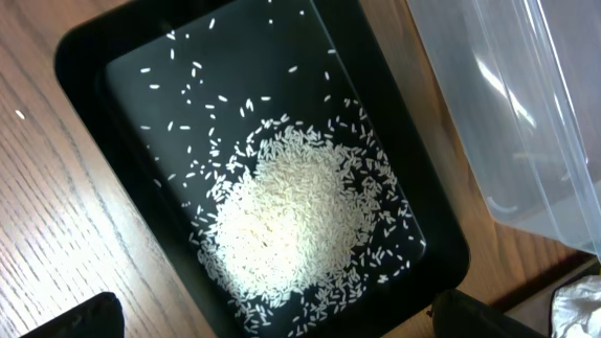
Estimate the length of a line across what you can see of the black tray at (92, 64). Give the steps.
Real size ≈ 19.3 cm
Edges: (151, 230), (393, 80)
Size in pixels = √((393 − 151)² + (230 − 80)²) = 285 px
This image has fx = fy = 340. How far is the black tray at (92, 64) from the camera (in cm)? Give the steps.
Depth = focal length × real size / size in pixels = 340 × 19.3 / 285 = 23.0 cm
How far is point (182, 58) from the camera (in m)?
0.234
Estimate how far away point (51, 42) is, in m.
0.222
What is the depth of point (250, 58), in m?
0.243
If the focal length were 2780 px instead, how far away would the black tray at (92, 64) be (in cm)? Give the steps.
Depth = focal length × real size / size in pixels = 2780 × 19.3 / 285 = 188.3 cm
